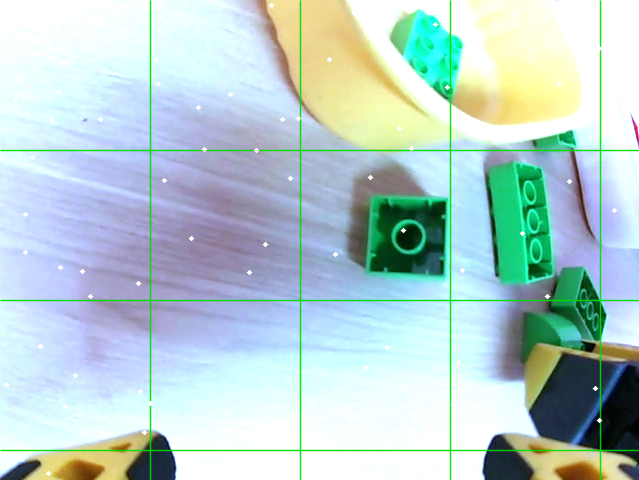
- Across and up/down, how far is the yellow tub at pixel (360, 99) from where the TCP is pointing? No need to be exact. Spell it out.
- Right by one centimetre; up by eight centimetres.
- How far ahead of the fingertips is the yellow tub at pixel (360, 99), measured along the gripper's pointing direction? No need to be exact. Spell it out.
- Seven centimetres.
